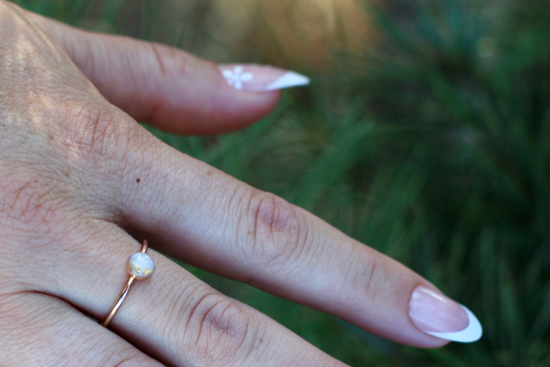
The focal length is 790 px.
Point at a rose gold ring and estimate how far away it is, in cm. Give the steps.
Position in the image: (136, 272)
Endpoints: (105, 326), (147, 241)
Apparent size = √((147 - 105)² + (326 - 241)²) = 95 px
Actual size ≈ 1.8 cm
Distance from the camera = focal length × actual size / apparent size = 790 × 1.8 / 95 = 15.0 cm
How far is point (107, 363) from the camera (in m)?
0.151
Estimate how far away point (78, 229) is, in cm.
15.1
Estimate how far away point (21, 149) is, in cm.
15.1
